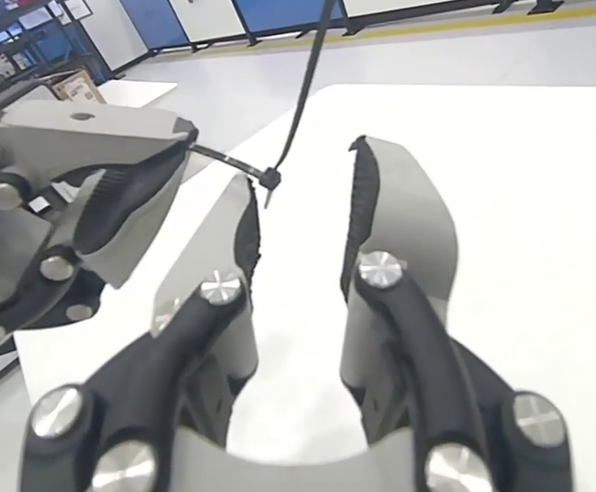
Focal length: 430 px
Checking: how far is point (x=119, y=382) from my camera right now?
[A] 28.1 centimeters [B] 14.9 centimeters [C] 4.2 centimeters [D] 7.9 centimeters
D
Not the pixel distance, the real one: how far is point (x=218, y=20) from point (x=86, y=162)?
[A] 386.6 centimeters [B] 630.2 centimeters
A
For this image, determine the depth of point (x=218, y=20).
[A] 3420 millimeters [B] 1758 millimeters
A
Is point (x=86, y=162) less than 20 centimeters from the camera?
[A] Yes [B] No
A
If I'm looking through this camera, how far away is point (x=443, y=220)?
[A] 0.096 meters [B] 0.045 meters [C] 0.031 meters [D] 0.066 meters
A
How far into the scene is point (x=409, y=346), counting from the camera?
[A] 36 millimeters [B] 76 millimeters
B
